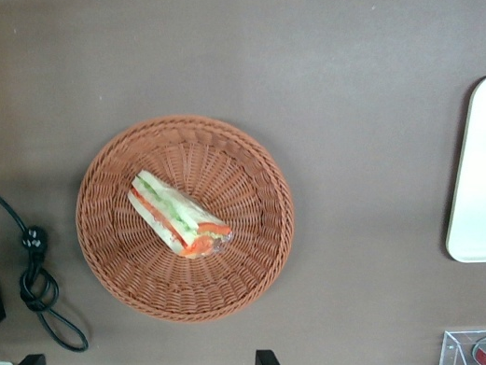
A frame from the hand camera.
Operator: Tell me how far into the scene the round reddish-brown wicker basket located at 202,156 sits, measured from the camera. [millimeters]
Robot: around 505 mm
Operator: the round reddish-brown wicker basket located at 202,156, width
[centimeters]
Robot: around 29.5 cm
